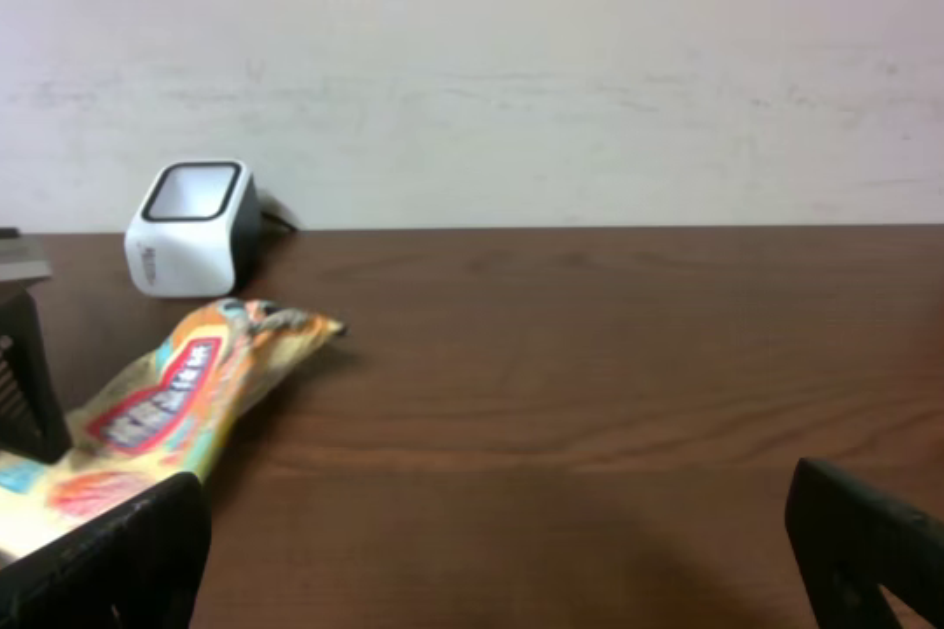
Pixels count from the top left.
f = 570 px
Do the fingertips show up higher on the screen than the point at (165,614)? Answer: Yes
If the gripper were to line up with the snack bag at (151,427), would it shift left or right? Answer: Left
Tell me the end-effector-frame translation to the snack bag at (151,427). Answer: 17.9 centimetres left; 10.9 centimetres down; 17.4 centimetres forward
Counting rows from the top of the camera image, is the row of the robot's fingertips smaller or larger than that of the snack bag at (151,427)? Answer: Larger
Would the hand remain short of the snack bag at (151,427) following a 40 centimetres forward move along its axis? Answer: No
